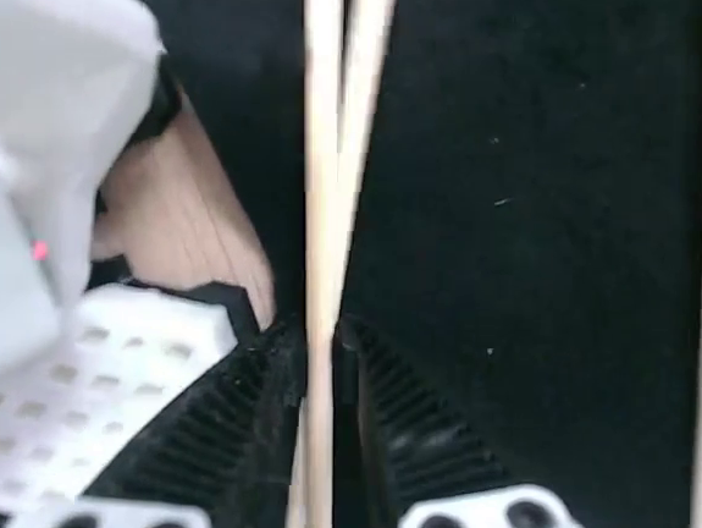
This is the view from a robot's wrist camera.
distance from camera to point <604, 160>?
11 cm
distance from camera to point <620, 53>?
11 cm
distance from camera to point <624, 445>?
13 cm
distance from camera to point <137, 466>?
9 cm
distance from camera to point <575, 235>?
12 cm
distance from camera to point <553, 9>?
11 cm
